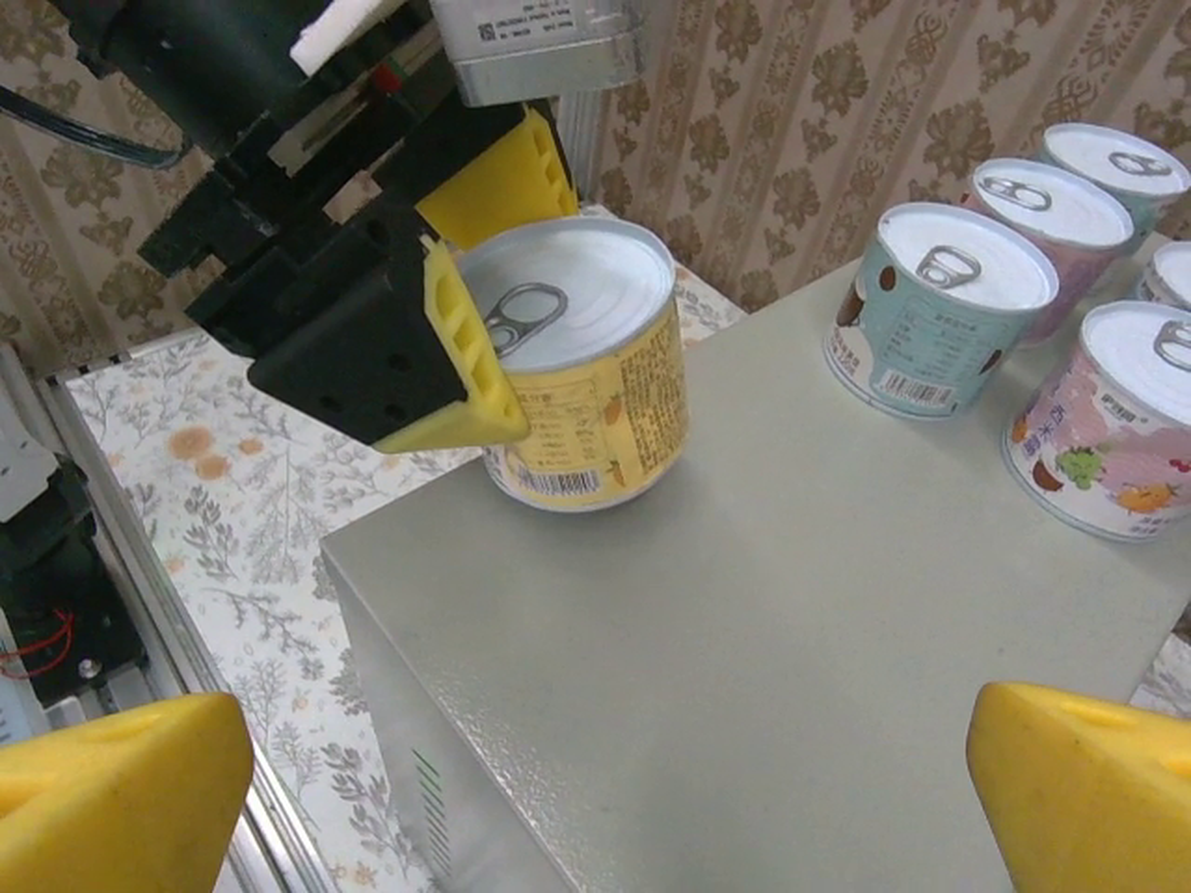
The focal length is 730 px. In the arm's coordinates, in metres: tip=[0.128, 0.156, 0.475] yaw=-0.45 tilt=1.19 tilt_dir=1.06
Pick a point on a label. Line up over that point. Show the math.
Label: pixel (609, 423)
Spot straight below the gripper: below the image
Error right in the image ≈ 0.010 m
Error up in the image ≈ 0.110 m
Image right, in the arm's axes = (cos(yaw), sin(yaw)) = (cos(-0.45), sin(-0.45)) = (0.900, -0.435)
Image up, in the arm's axes = (-sin(yaw), cos(yaw)) = (0.435, 0.900)
Move = error right × image right + error up × image up = 0.010 × (0.900, -0.435) + 0.110 × (0.435, 0.900) = (0.057, 0.095) m
Target = tip + move = (0.128, 0.156) + (0.057, 0.095) = (0.185, 0.251) m
Length of the move = √(0.057² + 0.095²) = 0.111 m
Lined up before moving (within 0.02 m)? 0.111 ≥ 0.02, so no
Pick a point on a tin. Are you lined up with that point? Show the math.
Tin: pixel (572, 293)
Spot straight below the gripper: below the image
Error right in the image ≈ -0.003 m
Error up in the image ≈ 0.143 m
Image right, in the arm's axes = (cos(yaw), sin(yaw)) = (cos(-0.45), sin(-0.45)) = (0.900, -0.435)
Image up, in the arm's axes = (-sin(yaw), cos(yaw)) = (0.435, 0.900)
Move = error right × image right + error up × image up = -0.003 × (0.900, -0.435) + 0.143 × (0.435, 0.900) = (0.060, 0.130) m
Target = tip + move = (0.128, 0.156) + (0.060, 0.130) = (0.188, 0.286) m
Length of the move = √(0.060² + 0.130²) = 0.143 m
Lined up (within 0.02 m)? 0.143 ≥ 0.02, so no
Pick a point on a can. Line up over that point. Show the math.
Can: pixel (953, 287)
Spot straight below the gripper: below the image
Error right in the image ≈ 0.148 m
Error up in the image ≈ 0.198 m
Image right, in the arm's axes = (cos(yaw), sin(yaw)) = (cos(-0.45), sin(-0.45)) = (0.900, -0.435)
Image up, in the arm's axes = (-sin(yaw), cos(yaw)) = (0.435, 0.900)
Move = error right × image right + error up × image up = 0.148 × (0.900, -0.435) + 0.198 × (0.435, 0.900) = (0.219, 0.114) m
Target = tip + move = (0.128, 0.156) + (0.219, 0.114) = (0.347, 0.270) m
Length of the move = √(0.219² + 0.114²) = 0.247 m
Lined up before moving (within 0.02 m)? 0.247 ≥ 0.02, so no
